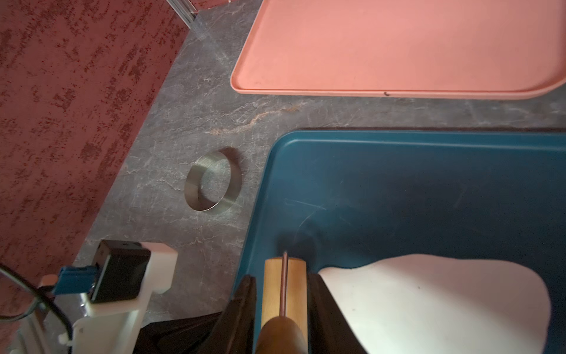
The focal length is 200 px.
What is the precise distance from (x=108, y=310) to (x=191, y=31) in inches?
22.22

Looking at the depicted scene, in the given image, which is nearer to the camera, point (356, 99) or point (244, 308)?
point (244, 308)

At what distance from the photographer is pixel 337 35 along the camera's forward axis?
0.285m

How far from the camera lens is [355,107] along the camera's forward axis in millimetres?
242

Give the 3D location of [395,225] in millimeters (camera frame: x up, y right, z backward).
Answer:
(-44, 106, -182)

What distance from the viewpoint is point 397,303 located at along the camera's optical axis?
0.159 meters

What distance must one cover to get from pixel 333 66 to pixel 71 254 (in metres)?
0.645

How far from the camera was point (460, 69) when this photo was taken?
20.3 centimetres

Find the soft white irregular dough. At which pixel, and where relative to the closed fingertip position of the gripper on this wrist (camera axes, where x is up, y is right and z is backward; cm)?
(428, 300), offset (-4.0, 11.4, -5.7)

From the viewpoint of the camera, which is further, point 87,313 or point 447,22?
point 447,22

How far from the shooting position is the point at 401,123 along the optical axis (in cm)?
21.3

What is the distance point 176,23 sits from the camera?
54.2 cm

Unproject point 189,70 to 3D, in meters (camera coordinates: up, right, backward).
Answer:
(0.211, -0.198, -0.438)

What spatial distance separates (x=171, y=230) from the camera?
30.5 cm

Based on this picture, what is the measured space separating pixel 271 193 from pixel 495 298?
0.664ft

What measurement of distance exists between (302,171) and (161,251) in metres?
0.158

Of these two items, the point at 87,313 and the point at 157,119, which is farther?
the point at 157,119

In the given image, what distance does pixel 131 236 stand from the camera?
1.117 feet
